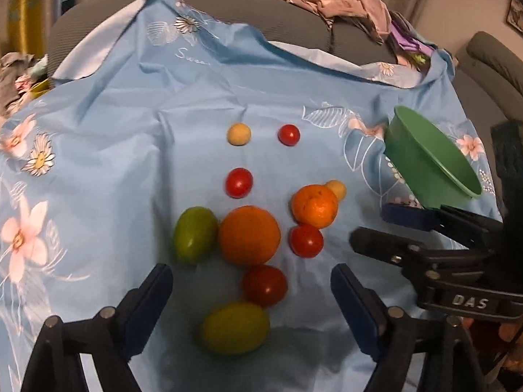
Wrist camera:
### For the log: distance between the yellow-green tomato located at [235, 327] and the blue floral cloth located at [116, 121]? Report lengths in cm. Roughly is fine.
About 24 cm.

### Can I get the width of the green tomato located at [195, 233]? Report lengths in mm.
About 31 mm across.

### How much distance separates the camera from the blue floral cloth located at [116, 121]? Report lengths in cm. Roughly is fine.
Looks like 21 cm.

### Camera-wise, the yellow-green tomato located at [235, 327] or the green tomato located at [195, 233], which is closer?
The yellow-green tomato, by the look of it.

